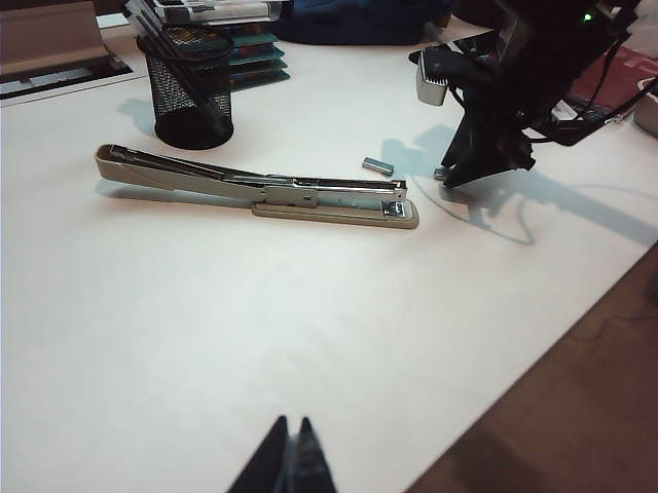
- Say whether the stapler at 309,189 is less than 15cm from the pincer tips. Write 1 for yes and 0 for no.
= 0
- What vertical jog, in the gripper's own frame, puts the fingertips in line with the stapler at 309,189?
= down by 8.1cm
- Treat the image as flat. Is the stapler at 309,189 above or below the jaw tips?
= above
